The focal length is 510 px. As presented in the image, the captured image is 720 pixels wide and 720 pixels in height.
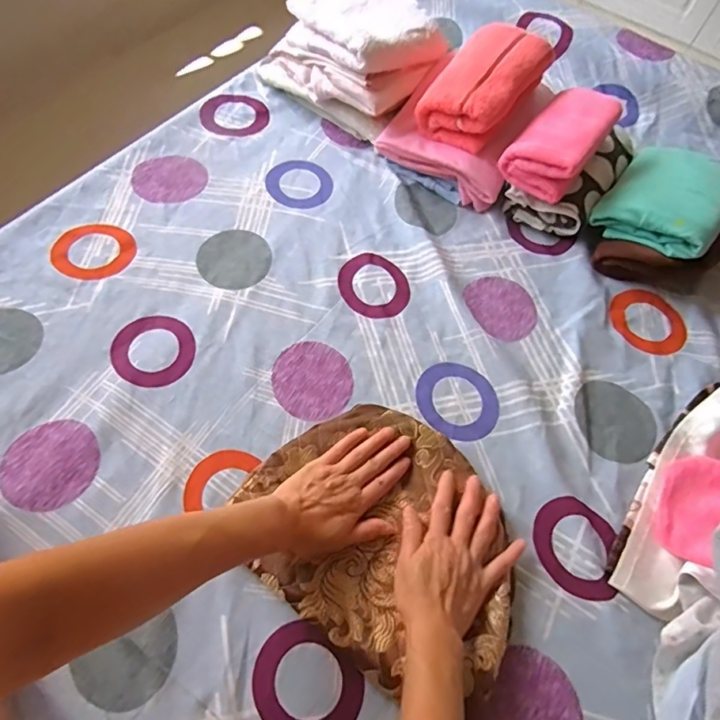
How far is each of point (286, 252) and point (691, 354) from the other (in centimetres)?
50.9

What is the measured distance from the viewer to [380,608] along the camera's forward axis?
457mm

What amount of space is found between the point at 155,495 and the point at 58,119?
5.040 ft

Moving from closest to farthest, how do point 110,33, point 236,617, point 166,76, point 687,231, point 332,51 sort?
point 236,617 → point 687,231 → point 332,51 → point 110,33 → point 166,76

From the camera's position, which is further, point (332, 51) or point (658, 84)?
point (658, 84)

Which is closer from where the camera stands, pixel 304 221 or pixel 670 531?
pixel 670 531

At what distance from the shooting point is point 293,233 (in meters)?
0.659

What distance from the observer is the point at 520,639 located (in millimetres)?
463

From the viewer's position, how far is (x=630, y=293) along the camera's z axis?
64.5cm

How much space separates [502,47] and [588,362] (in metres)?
0.422

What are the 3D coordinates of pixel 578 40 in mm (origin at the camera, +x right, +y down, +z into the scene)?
(356, -519, 822)

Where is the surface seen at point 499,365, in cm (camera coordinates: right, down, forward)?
(16.1, 0.7, 58.1)

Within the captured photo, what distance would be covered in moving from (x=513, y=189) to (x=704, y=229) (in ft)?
0.730

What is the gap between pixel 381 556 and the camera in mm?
478

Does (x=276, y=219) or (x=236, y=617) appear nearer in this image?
(x=236, y=617)

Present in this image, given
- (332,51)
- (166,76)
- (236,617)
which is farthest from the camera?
(166,76)

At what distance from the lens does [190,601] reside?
457mm

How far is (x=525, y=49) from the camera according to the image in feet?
2.132

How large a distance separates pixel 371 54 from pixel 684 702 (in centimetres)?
74.7

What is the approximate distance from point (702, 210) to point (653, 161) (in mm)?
137

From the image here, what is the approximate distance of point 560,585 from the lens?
1.596 ft

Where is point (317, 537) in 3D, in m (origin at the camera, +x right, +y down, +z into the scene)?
(-0.038, 0.159, 0.452)

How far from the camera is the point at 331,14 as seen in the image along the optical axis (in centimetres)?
69.5
